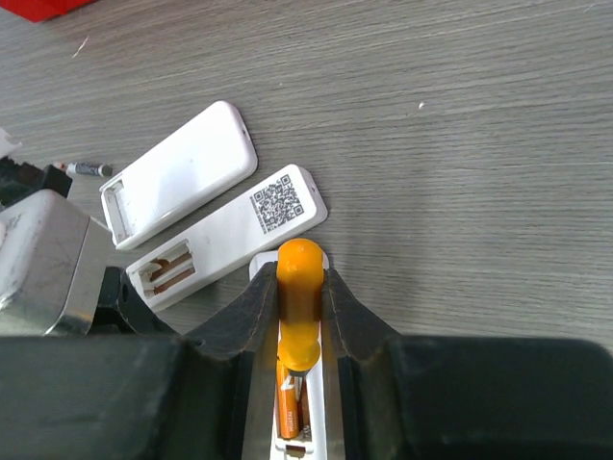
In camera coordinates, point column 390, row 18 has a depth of nine inches.
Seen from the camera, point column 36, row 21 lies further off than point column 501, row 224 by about six inches.
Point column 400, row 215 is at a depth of eight inches.
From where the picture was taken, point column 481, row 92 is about eight inches away.
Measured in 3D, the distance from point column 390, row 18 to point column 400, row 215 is five inches.
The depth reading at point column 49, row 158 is thirteen inches.
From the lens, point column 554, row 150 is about seven inches away.
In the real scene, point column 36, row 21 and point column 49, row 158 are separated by five inches, point to point.
